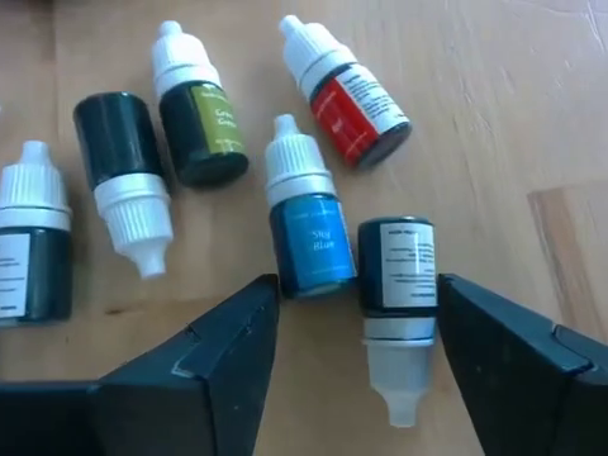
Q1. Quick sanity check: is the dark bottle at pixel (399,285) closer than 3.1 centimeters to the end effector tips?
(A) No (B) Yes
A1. (B) Yes

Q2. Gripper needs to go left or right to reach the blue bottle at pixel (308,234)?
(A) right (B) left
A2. (B) left

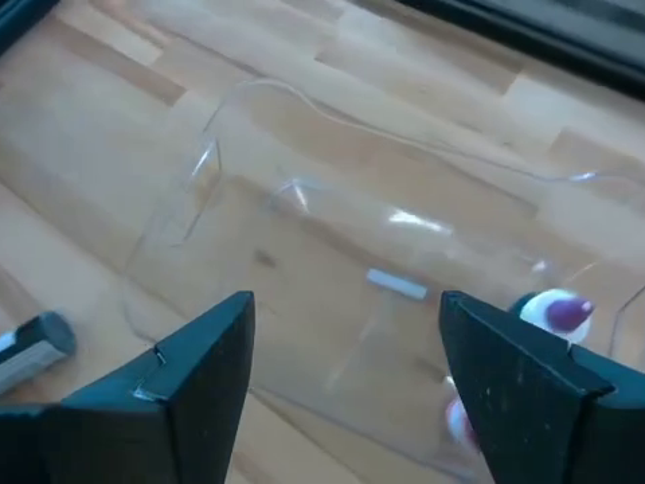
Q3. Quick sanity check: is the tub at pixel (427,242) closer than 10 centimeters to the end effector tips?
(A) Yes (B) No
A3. (B) No

